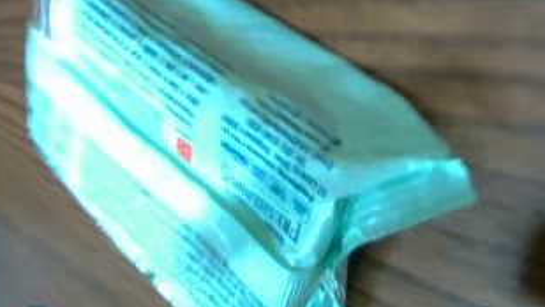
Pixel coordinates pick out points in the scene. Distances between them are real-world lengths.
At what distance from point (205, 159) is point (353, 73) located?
34mm

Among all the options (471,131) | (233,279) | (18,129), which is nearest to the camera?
(471,131)

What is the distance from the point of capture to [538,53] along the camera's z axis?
0.286 feet

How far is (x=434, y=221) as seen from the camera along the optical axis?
110mm

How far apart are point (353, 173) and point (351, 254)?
36mm

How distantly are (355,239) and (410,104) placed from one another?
2.6cm

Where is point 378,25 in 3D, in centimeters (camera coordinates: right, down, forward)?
(1.9, -2.3, 10.4)

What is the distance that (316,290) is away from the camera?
115 mm

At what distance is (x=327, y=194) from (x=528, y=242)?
1.39 inches

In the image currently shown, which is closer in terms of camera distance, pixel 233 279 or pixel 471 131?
pixel 471 131

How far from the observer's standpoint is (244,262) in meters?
0.118

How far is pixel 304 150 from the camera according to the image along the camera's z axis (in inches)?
3.98

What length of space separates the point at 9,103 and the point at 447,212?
0.187 metres

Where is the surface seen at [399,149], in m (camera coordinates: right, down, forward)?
(0.022, -0.001, 0.099)

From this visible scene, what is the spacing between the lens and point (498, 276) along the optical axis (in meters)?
0.105

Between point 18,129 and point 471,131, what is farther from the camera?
point 18,129

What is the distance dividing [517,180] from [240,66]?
5.5 cm

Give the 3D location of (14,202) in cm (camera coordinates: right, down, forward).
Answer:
(-11.9, 2.2, 26.2)

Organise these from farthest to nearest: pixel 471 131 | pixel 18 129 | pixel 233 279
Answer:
pixel 18 129, pixel 233 279, pixel 471 131

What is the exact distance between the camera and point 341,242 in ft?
0.348

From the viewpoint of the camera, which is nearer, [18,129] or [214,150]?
[214,150]

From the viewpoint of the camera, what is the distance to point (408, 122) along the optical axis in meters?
0.102

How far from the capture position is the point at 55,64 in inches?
5.62
